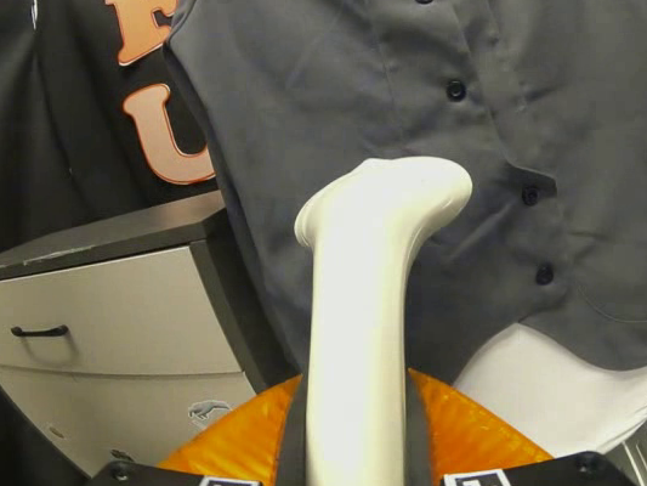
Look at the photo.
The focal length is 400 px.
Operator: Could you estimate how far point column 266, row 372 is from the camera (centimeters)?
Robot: 38.3
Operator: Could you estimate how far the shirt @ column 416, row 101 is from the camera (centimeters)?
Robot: 29.3
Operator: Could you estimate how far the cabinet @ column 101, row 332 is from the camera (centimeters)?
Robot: 39.8
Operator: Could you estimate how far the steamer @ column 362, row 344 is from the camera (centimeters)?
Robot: 11.7
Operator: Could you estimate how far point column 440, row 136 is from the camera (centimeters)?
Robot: 29.5
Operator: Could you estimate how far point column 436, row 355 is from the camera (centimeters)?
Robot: 34.0
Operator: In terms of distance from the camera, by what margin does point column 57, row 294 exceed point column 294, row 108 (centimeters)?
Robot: 8.6
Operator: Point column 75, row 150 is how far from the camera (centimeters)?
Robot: 105.0
